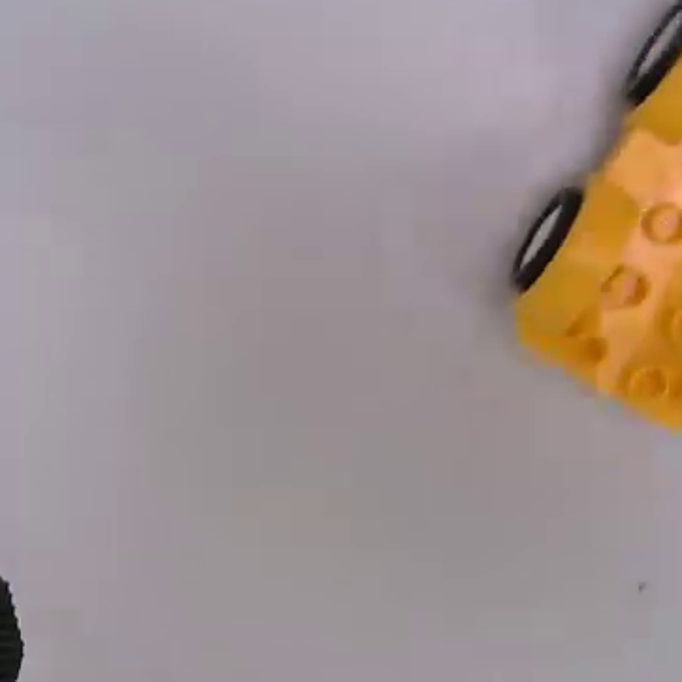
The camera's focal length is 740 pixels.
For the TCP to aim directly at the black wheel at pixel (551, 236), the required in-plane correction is 0.039 metres right and 0.024 metres up.
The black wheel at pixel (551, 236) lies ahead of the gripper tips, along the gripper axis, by 0.083 metres.
